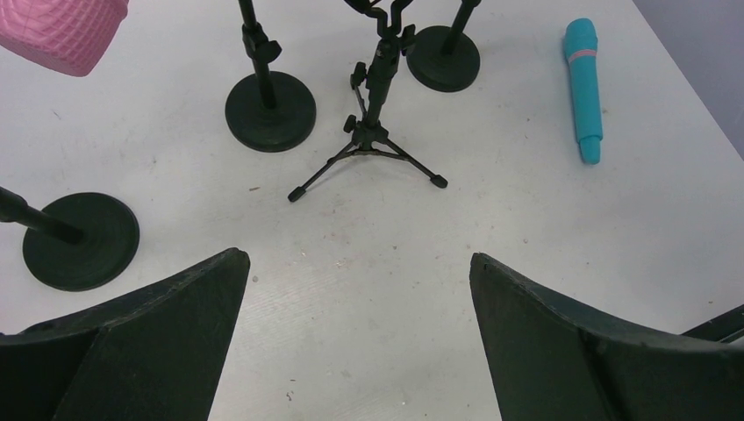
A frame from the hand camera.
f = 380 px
The forward distance from the fingertips along the gripper's axis to the tripod stand at 368,132 is 26.6 centimeters.
The separation between the fingertips and the clip stand at 81,240 measures 39.7 centimeters.
